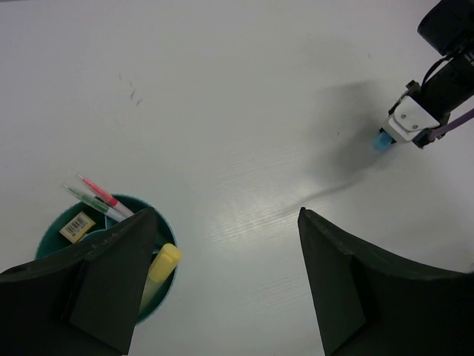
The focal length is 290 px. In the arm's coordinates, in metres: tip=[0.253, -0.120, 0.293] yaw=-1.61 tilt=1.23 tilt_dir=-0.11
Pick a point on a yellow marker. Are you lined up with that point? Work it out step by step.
Yellow marker: pixel (170, 255)
Where the gripper would land if it went straight down: (198, 260)
Error right in the image ≈ -0.035 m
Error up in the image ≈ -0.003 m
Image right, in the arm's axes = (cos(yaw), sin(yaw)) = (cos(-1.61), sin(-1.61)) = (-0.039, -0.999)
Image up, in the arm's axes = (-sin(yaw), cos(yaw)) = (0.999, -0.039)
Move = error right × image right + error up × image up = -0.035 × (-0.039, -0.999) + (-0.003) × (0.999, -0.039) = (-0.002, 0.035) m
Target = tip + move = (0.253, -0.120) + (-0.002, 0.035) = (0.251, -0.085) m
Distance to move = √((-0.002)² + 0.035²) = 0.035 m
Lined up (within 0.02 m)? 0.035 ≥ 0.02, so no
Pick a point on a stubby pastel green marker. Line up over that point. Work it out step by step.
Stubby pastel green marker: pixel (87, 199)
Where the gripper would land if it went straight down: (198, 260)
Error right in the image ≈ -0.126 m
Error up in the image ≈ 0.053 m
Image right, in the arm's axes = (cos(yaw), sin(yaw)) = (cos(-1.61), sin(-1.61)) = (-0.039, -0.999)
Image up, in the arm's axes = (-sin(yaw), cos(yaw)) = (0.999, -0.039)
Move = error right × image right + error up × image up = -0.126 × (-0.039, -0.999) + 0.053 × (0.999, -0.039) = (0.058, 0.124) m
Target = tip + move = (0.253, -0.120) + (0.058, 0.124) = (0.311, 0.004) m
Distance to move = √(0.058² + 0.124²) = 0.137 m
Lined up to begin with (within 0.02 m)? 0.137 ≥ 0.02, so no
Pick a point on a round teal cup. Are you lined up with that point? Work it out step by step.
Round teal cup: pixel (53, 241)
Where the gripper would land if it went straight down: (198, 260)
Error right in the image ≈ -0.168 m
Error up in the image ≈ 0.014 m
Image right, in the arm's axes = (cos(yaw), sin(yaw)) = (cos(-1.61), sin(-1.61)) = (-0.039, -0.999)
Image up, in the arm's axes = (-sin(yaw), cos(yaw)) = (0.999, -0.039)
Move = error right × image right + error up × image up = -0.168 × (-0.039, -0.999) + 0.014 × (0.999, -0.039) = (0.021, 0.167) m
Target = tip + move = (0.253, -0.120) + (0.021, 0.167) = (0.274, 0.047) m
Distance to move = √(0.021² + 0.167²) = 0.168 m
Lined up (within 0.02 m)? 0.168 ≥ 0.02, so no
